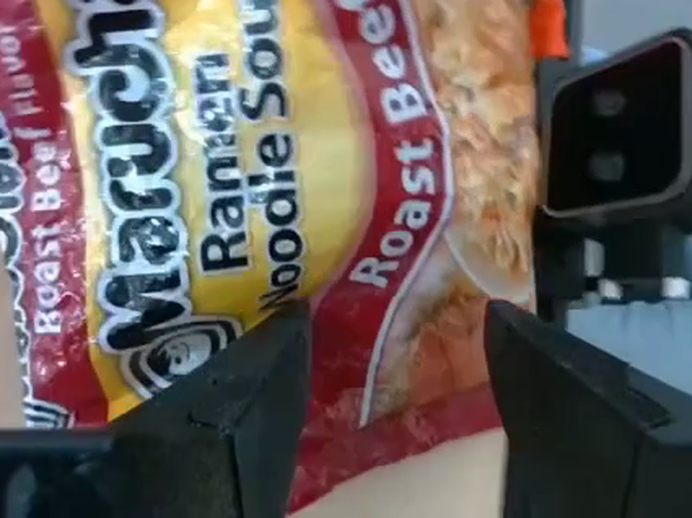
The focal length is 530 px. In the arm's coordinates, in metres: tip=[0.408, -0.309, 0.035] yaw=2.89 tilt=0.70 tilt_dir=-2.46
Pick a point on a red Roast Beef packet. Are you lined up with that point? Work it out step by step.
Red Roast Beef packet: at (249, 160)
Going straight down, the gripper lands at: (400, 321)
Error right in the picture ~ -0.036 m
Error up in the picture ~ 0.026 m
Picture right, in the arm's axes = (cos(yaw), sin(yaw)) = (cos(2.89), sin(2.89)) = (-0.969, 0.249)
Picture up, in the arm's axes = (-sin(yaw), cos(yaw)) = (-0.249, -0.969)
Move = error right * picture right + error up * picture up = -0.036 * (-0.969, 0.249) + 0.026 * (-0.249, -0.969) = (0.028, -0.034) m
Target = tip + move = (0.408, -0.309) + (0.028, -0.034) = (0.436, -0.343) m
Length of the move = sqrt(0.028**2 + (-0.034)**2) = 0.044 m
Lined up (within 0.02 m)? 0.044 >= 0.02, so no
